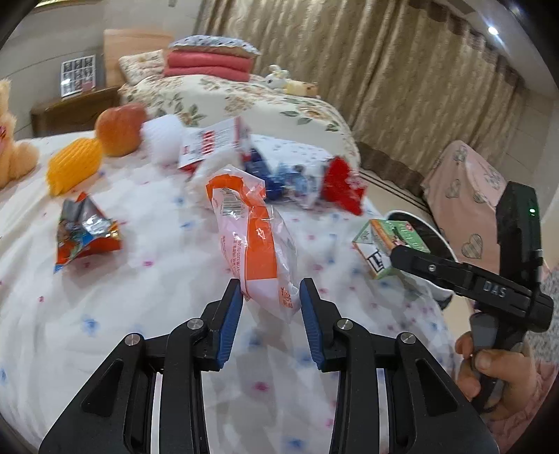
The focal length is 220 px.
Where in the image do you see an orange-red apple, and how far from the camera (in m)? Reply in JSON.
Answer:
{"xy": [120, 130], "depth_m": 0.224}

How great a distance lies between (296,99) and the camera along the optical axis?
101.7cm

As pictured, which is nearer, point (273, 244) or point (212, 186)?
point (273, 244)

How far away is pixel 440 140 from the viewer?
1.49 m

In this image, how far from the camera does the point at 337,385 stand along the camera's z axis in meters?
0.12

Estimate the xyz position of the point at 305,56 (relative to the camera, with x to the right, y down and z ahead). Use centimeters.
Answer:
(32.9, -158.4, 148.0)

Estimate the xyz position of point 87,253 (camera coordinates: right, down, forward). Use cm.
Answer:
(-15.3, 2.0, 13.2)

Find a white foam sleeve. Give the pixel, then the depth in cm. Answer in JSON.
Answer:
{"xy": [162, 134], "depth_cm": 23.6}

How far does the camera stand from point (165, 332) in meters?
0.12

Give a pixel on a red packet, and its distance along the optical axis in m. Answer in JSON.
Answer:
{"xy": [340, 185], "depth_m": 0.260}

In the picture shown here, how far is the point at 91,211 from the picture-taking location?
135 millimetres

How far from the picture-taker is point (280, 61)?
1.57 meters

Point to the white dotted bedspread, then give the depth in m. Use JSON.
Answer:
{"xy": [146, 279], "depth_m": 0.142}

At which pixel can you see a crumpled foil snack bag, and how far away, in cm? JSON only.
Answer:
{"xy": [86, 229], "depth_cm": 12.4}

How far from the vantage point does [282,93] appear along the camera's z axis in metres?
1.11

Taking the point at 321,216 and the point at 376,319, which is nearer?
the point at 376,319

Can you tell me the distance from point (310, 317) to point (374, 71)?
7.068 feet

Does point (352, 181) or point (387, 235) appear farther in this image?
point (352, 181)

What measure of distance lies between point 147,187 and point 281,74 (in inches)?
49.97

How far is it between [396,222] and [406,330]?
11.2cm

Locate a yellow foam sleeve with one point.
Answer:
(73, 165)

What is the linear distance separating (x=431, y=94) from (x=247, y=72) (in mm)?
1675

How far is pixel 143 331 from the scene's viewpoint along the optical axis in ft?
0.37
